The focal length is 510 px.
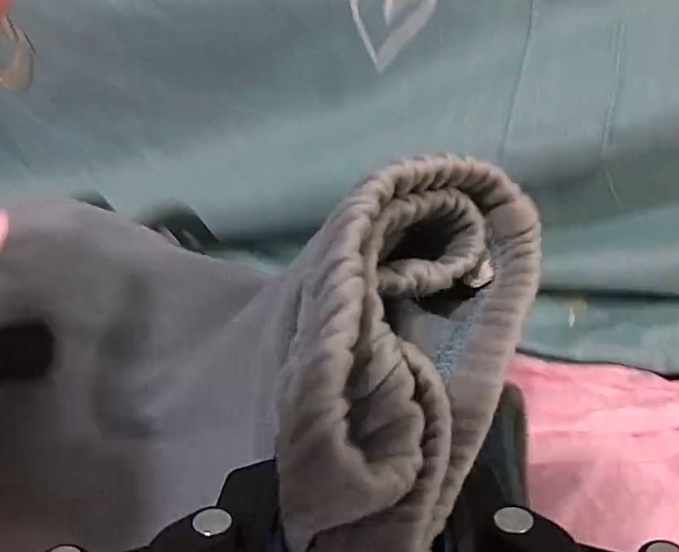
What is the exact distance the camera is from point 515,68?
218mm

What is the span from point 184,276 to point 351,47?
0.141 metres

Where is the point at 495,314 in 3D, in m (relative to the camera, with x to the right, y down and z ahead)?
(0.031, 0.008, 0.097)

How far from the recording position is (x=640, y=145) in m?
0.209

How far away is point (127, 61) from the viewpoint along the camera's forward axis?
278mm

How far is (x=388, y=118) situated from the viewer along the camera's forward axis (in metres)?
0.244

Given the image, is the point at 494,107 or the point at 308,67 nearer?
the point at 494,107

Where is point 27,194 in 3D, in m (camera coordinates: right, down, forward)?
(-0.254, -0.068, 0.352)

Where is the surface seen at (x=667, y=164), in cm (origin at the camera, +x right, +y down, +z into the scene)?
(16.6, -5.9, 21.4)

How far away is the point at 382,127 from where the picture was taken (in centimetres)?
24.5

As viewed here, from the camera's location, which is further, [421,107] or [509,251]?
[421,107]

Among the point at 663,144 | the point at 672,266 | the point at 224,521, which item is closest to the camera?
the point at 224,521

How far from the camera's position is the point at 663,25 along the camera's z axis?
185 mm

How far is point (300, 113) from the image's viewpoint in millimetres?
262

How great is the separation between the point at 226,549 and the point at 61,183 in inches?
13.69

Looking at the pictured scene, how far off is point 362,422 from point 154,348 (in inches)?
5.76

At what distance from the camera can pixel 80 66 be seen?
29.0 centimetres

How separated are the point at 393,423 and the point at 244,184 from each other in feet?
0.696

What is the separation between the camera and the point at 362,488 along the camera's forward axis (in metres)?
0.077

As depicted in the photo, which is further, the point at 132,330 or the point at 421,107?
the point at 421,107

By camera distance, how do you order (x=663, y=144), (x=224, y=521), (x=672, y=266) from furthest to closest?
(x=672, y=266) → (x=663, y=144) → (x=224, y=521)

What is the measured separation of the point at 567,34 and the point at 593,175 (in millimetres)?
73

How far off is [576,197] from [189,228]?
0.697 feet
